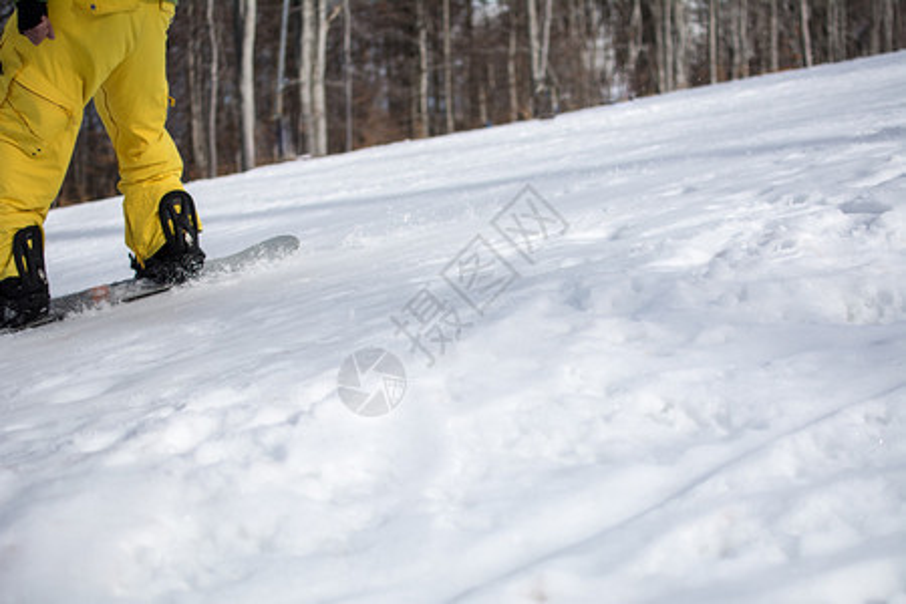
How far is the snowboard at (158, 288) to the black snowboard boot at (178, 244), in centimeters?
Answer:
Around 15.3 centimeters.
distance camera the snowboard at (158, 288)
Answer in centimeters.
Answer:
I'd say 275.8 centimeters.
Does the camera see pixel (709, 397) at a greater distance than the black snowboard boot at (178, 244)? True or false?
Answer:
False.
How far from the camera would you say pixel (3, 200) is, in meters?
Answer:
Around 2.530 meters.
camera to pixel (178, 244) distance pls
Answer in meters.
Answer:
Looks like 2.740 meters.
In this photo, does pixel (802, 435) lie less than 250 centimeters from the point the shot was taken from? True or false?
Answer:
True.
